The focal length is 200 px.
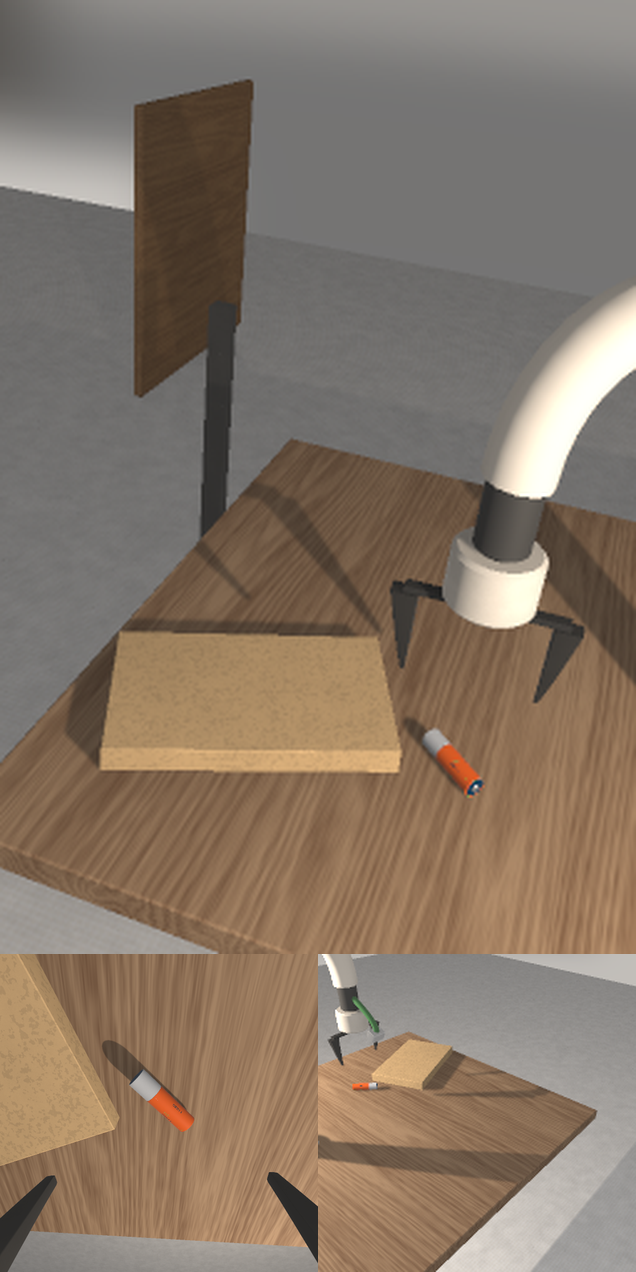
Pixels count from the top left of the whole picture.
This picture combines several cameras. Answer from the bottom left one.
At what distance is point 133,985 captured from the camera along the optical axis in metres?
0.146

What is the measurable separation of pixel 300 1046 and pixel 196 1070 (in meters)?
0.086

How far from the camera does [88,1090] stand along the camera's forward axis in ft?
0.522

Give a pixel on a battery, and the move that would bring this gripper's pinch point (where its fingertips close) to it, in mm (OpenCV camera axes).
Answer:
[161, 1100], offset (1, -43, 68)

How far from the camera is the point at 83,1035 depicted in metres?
0.163

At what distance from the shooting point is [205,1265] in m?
1.926

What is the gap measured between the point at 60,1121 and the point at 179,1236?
232 millimetres

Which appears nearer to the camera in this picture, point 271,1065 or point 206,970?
point 206,970

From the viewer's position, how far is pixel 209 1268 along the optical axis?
6.388 feet

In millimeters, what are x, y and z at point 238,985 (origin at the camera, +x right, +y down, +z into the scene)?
(58, -93, 145)

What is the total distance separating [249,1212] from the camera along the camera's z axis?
0.841 ft

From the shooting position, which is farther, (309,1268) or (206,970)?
(309,1268)

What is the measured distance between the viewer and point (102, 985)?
14.7cm

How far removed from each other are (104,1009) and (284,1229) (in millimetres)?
341

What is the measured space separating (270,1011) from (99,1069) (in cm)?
14.5

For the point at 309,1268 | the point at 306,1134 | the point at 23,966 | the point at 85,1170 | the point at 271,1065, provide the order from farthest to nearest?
the point at 309,1268, the point at 85,1170, the point at 306,1134, the point at 271,1065, the point at 23,966

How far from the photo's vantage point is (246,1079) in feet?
0.581

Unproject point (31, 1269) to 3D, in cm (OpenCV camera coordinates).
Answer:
(-130.4, 159.3, 202.8)
